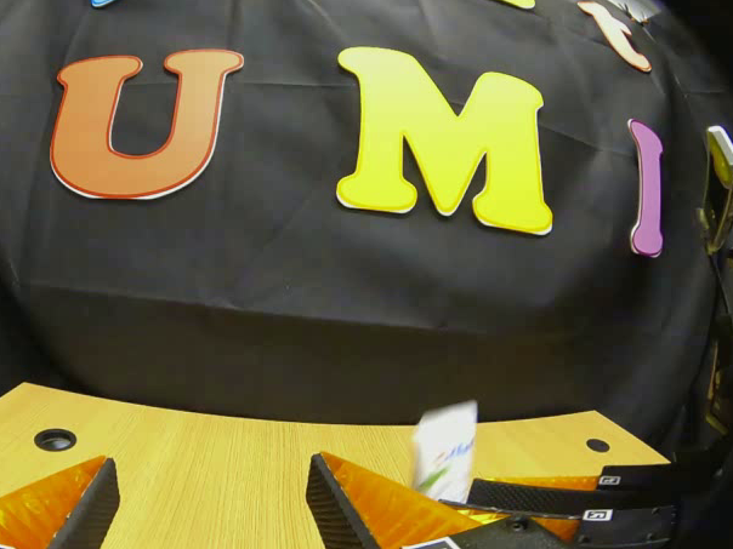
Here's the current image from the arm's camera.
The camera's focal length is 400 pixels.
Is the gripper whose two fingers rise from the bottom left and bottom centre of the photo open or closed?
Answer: It is open.
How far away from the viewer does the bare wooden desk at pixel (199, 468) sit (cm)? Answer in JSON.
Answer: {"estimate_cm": 31.9}
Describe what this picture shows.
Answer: Robot gripper fingers with orange inner surfaces reach over a light wooden table with a small white packet near its right side, in front of a black cloth backdrop decorated with colourful letters.
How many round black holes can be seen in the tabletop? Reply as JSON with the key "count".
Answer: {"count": 2}
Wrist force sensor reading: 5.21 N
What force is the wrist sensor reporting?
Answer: The wrist sensor is reporting a force of 5.21 N.
